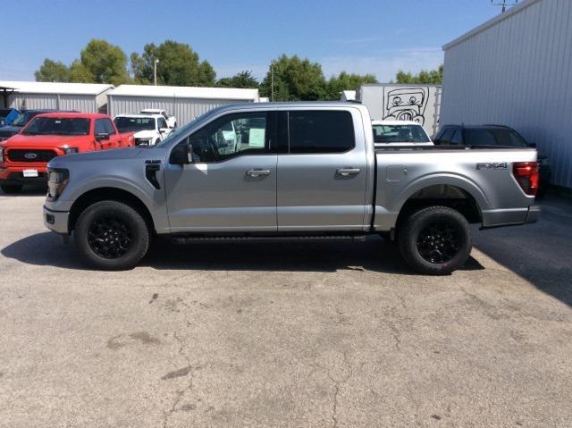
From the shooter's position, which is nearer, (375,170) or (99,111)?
(375,170)

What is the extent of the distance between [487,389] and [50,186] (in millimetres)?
5165

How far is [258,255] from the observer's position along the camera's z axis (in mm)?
6730

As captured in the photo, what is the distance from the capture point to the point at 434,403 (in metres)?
3.26

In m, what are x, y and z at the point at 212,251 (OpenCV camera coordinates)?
(-1.02, 0.52, 6.90)

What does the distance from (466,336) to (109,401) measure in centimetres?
290

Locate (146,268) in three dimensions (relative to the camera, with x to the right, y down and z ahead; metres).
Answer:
(-1.70, 0.66, 6.08)

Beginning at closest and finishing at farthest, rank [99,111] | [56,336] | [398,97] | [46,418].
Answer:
[46,418], [56,336], [398,97], [99,111]

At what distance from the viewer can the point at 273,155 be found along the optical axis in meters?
5.65

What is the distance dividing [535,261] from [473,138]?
709cm

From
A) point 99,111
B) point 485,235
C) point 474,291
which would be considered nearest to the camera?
point 474,291

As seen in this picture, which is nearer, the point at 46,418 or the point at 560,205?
the point at 46,418

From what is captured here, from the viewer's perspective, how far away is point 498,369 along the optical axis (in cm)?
372

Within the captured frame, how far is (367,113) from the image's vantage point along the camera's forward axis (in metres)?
5.80

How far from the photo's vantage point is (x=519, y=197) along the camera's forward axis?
585 centimetres

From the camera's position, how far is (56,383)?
11.3 feet

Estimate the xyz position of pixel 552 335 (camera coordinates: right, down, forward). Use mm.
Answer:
(2320, 1057, 4340)

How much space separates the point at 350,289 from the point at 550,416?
252 centimetres

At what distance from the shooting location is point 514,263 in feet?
21.6

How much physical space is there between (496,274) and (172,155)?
13.4 ft

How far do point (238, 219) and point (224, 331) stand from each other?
1696 millimetres

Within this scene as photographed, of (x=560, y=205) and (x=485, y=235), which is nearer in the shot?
(x=485, y=235)

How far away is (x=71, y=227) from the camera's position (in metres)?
5.92
